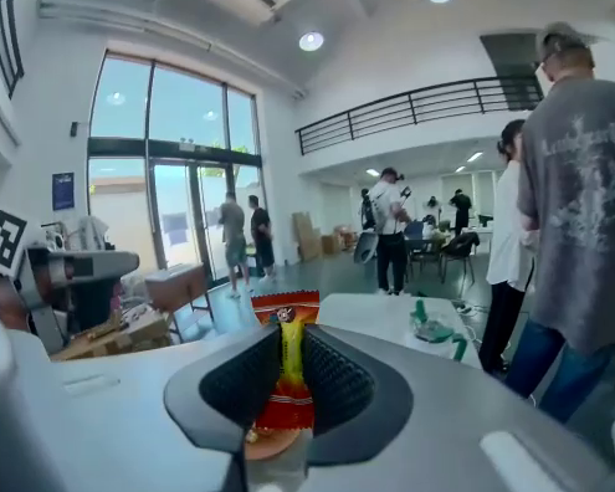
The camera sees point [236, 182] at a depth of 3.76 m.
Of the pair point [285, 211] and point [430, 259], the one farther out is point [285, 211].
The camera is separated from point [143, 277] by 2.36 m.
